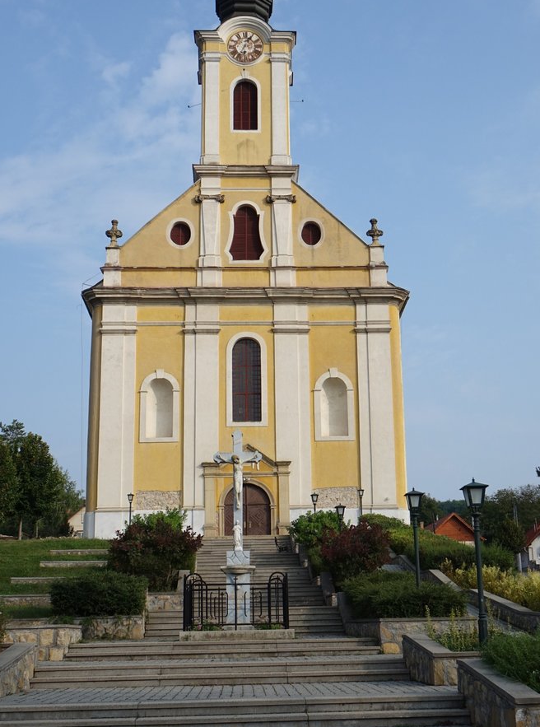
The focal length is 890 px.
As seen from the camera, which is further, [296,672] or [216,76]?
[216,76]

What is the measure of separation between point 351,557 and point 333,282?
16018 mm

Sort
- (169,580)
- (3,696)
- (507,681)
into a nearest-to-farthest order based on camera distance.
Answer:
(507,681), (3,696), (169,580)

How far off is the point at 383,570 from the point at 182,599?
4.61m

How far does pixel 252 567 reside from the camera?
62.1 feet

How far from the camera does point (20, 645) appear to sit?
1365cm

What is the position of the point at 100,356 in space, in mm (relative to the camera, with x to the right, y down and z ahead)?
(-6187, -242, 32629)

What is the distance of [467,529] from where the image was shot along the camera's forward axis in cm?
6579

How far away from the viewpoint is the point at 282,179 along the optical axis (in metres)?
34.7

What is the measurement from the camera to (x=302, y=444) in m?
32.2

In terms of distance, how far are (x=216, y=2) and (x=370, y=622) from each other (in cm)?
3132

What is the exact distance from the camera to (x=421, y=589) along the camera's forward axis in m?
15.7

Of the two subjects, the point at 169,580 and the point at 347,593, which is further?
the point at 169,580

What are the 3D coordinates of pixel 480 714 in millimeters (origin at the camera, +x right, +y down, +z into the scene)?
(2359, 3932, 9983)

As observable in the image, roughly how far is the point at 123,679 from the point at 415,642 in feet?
14.3

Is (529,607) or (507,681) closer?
(507,681)

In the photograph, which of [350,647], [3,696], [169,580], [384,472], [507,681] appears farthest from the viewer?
[384,472]

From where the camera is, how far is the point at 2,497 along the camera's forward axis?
94.6ft

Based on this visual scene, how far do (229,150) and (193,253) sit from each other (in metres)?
4.58

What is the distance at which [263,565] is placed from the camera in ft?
83.4

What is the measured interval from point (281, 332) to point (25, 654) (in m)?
21.0

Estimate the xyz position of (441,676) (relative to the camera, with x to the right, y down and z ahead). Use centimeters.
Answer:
(230, 420, 1195)

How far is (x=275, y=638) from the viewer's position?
16559 millimetres
